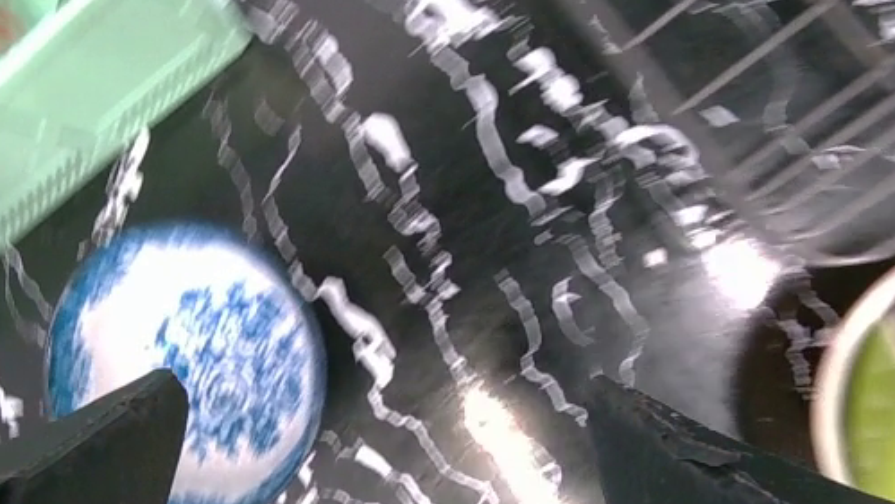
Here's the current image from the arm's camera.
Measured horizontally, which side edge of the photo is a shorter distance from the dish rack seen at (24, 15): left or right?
left
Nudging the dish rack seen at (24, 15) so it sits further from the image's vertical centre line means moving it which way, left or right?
left
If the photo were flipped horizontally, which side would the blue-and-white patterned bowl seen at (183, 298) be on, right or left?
right
